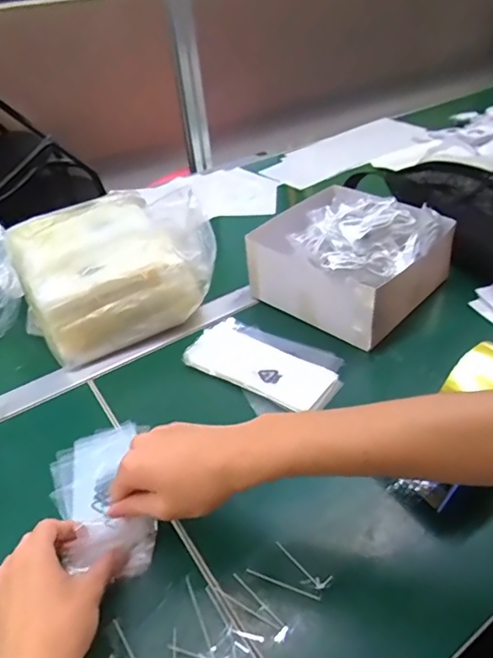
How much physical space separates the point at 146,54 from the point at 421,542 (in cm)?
171.3

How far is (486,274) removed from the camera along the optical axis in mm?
674

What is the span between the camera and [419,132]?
1.169 meters

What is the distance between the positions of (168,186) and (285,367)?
594 mm

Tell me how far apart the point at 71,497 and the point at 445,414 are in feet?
1.158

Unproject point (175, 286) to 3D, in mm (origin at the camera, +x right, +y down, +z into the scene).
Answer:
(-87, -52, 613)

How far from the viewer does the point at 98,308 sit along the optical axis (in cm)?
58.5

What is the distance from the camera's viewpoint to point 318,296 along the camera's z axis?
0.620 m

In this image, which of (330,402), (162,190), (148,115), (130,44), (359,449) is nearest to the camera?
(359,449)

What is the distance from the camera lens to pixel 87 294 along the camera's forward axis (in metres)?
0.565

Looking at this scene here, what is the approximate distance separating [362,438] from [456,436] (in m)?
0.059

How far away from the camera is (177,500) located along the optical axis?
360 millimetres

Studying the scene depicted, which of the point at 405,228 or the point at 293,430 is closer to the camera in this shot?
the point at 293,430

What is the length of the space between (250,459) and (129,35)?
1667mm

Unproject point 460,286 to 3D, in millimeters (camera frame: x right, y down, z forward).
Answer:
(302, -60, 678)

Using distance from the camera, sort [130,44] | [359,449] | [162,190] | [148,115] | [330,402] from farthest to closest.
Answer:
[148,115] > [130,44] > [162,190] > [330,402] > [359,449]

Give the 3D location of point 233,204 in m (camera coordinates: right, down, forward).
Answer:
(-0.023, -0.238, 0.946)

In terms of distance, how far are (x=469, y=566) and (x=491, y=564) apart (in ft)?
0.058

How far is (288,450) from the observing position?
0.339 m

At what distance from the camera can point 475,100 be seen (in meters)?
1.761

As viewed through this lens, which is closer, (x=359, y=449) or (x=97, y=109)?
(x=359, y=449)

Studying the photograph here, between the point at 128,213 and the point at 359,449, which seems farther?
the point at 128,213

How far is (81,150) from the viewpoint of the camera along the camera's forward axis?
80.00 inches
